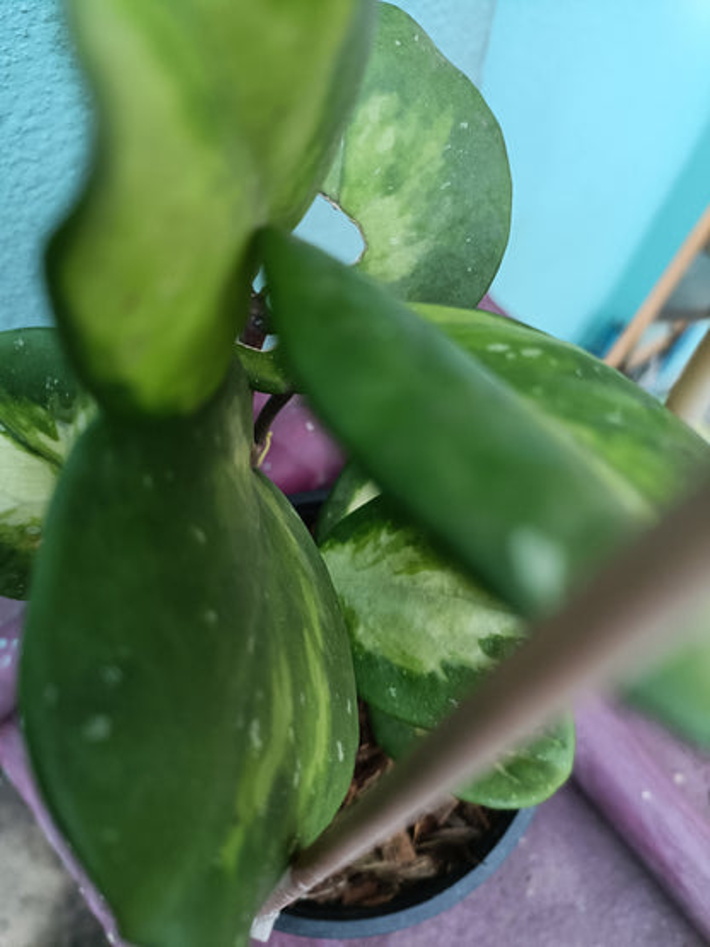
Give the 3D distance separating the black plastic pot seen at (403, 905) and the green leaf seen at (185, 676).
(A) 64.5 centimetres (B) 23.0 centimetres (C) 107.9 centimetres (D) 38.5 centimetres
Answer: (B) 23.0 centimetres
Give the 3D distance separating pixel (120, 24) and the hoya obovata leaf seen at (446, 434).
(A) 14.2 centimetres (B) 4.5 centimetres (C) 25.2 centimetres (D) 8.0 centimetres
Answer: (D) 8.0 centimetres
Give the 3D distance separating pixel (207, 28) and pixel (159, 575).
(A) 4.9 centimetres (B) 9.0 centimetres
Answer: (B) 9.0 centimetres
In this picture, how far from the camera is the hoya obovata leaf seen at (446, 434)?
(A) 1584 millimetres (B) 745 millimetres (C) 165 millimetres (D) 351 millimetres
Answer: (C) 165 millimetres
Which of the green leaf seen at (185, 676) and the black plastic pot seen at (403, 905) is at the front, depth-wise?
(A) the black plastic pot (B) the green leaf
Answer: (B) the green leaf
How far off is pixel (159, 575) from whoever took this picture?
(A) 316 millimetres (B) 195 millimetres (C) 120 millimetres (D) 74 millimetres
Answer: (B) 195 millimetres
